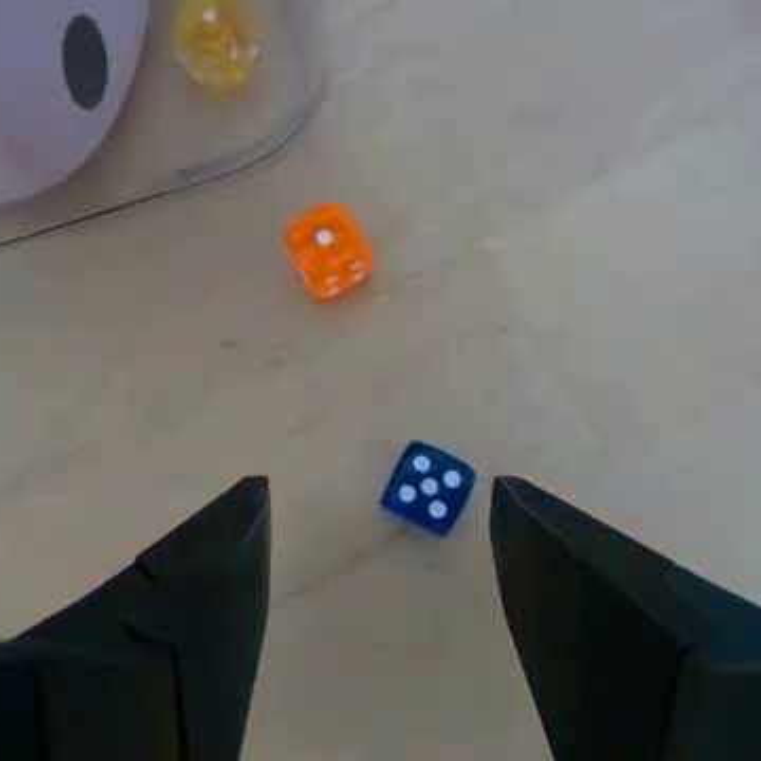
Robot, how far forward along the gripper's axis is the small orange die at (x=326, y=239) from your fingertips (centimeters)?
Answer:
About 4.2 centimeters
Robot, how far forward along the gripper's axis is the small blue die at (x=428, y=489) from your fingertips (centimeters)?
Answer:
About 1.5 centimeters
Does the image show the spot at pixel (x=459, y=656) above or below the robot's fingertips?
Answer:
Below
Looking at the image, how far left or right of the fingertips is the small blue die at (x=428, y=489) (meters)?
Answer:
Right by 0.011 meters
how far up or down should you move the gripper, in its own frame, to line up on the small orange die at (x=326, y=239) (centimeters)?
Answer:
Up by 3.6 centimeters
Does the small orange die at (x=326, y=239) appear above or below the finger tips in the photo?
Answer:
Above
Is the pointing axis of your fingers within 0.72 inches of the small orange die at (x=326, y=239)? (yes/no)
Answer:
No
